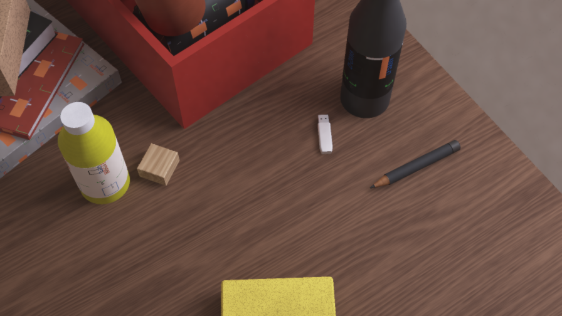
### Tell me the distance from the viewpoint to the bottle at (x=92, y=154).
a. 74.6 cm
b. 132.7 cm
a

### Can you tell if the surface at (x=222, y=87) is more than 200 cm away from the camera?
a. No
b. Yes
a

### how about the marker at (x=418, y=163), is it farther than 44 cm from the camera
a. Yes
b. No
a

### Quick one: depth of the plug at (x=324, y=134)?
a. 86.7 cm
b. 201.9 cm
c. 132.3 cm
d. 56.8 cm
a

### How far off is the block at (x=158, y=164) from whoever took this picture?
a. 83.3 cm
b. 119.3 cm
a

